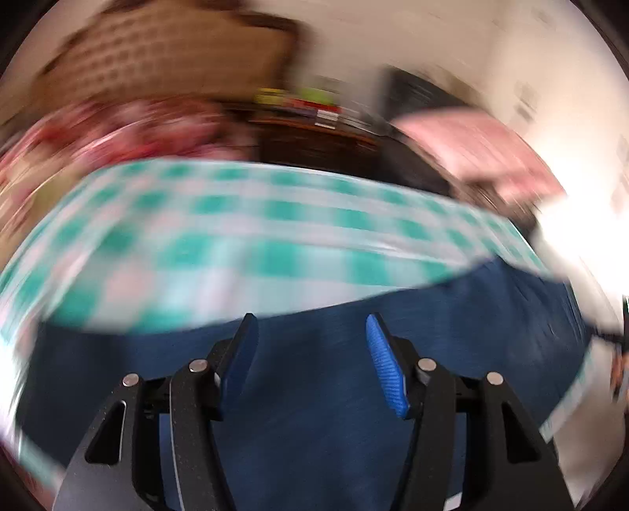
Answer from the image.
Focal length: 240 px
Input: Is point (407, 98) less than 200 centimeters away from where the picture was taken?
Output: yes
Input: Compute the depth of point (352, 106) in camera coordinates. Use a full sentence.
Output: The depth at point (352, 106) is 116.0 centimeters.
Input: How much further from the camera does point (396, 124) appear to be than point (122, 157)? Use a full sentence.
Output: The camera's distance to point (396, 124) is greater than its distance to point (122, 157) by 48.9 centimeters.
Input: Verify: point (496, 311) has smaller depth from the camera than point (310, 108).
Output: yes
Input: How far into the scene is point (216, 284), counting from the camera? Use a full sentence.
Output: Point (216, 284) appears at a camera distance of 25.9 centimeters.
